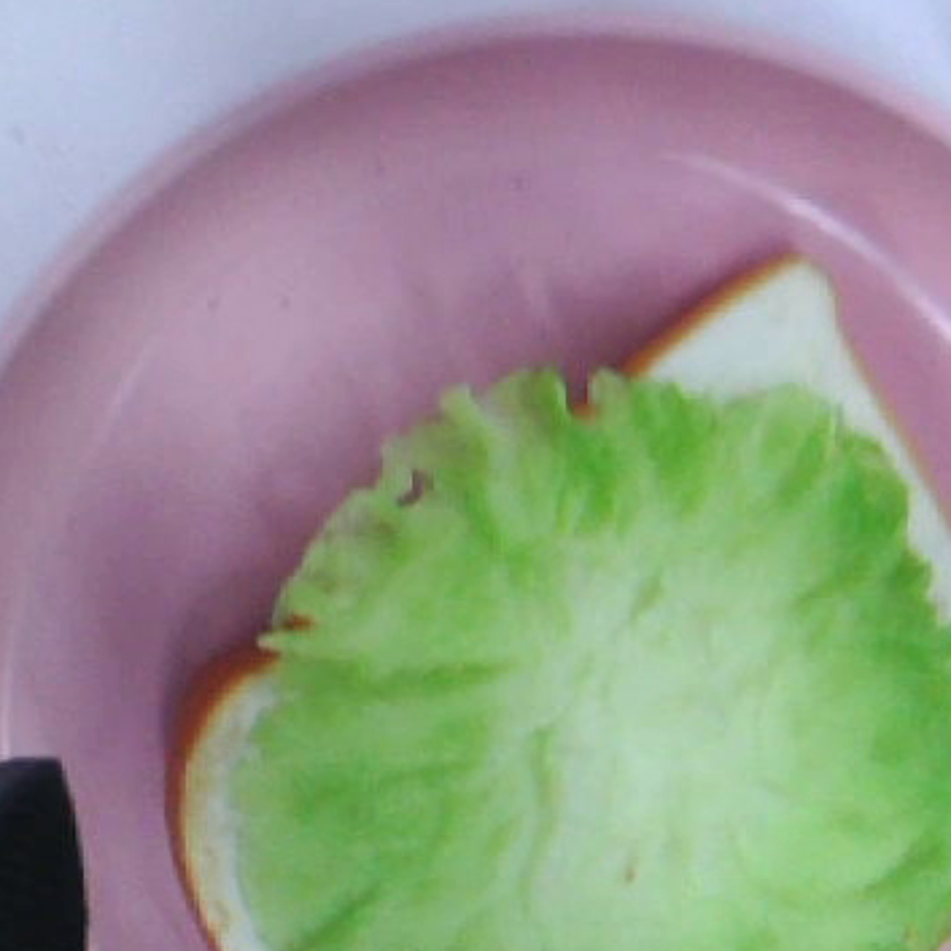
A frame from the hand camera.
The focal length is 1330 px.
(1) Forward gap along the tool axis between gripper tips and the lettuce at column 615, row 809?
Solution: Close to 0.070 metres.
